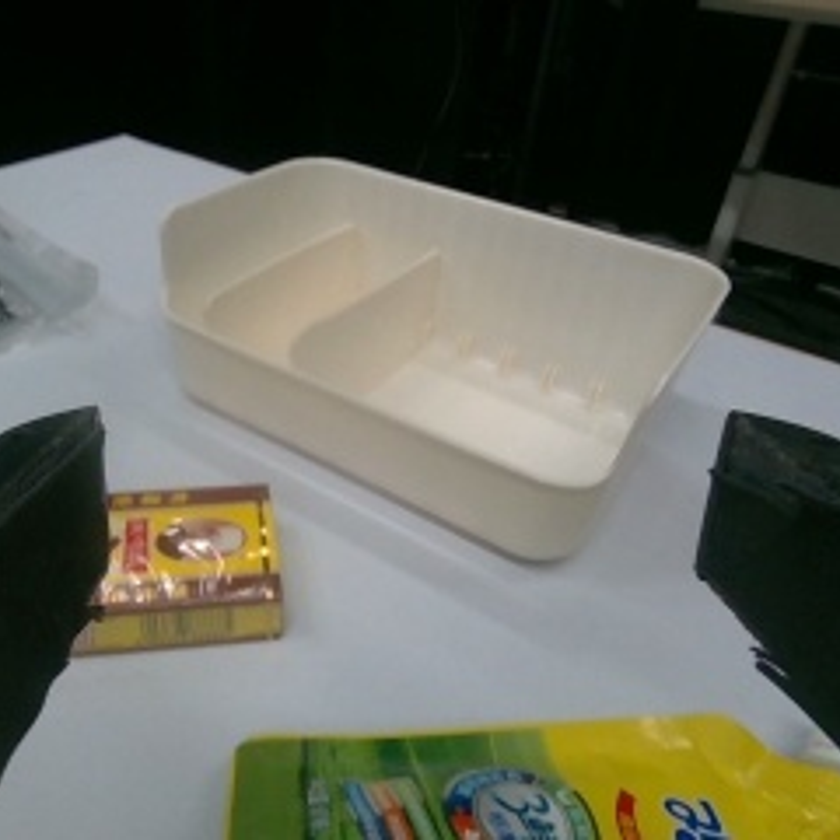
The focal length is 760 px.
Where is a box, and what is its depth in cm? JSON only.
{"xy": [190, 582], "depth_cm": 26.3}
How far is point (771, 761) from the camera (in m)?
0.223
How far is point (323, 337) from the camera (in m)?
0.344
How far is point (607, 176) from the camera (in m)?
2.038
